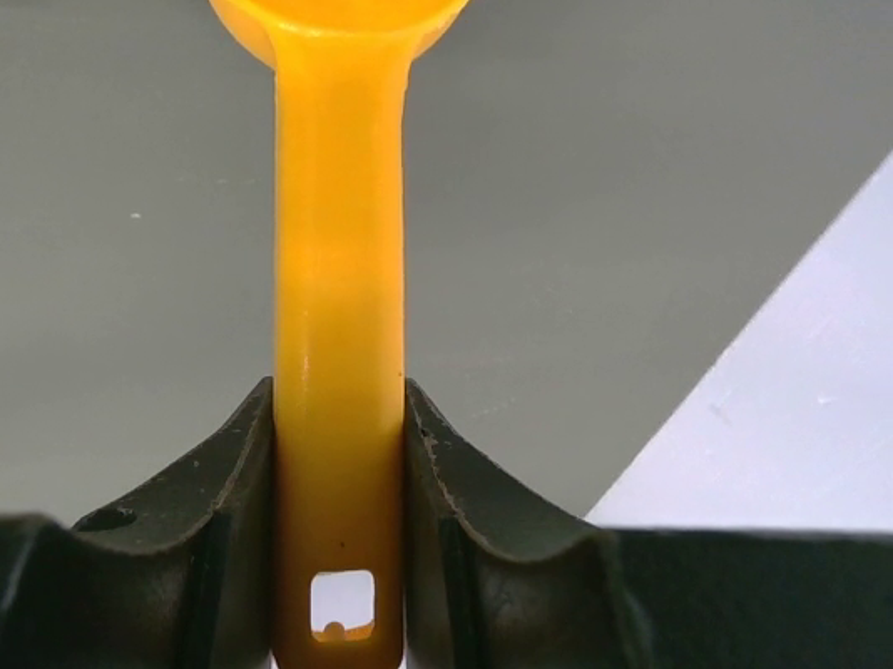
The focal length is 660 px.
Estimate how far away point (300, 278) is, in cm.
10.7
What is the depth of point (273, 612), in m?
0.104
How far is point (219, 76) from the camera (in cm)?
22.1
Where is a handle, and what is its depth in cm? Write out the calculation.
Pixel: (341, 87)
Opposite edges: (276, 362), (402, 364)
Apparent size = √((402 − 276)² + (364 − 362)²) = 126 px
Physical size ≈ 2.1 cm
Distance from the camera = focal length × physical size ÷ apparent size = 660 × 2.1 ÷ 126 = 11.0 cm
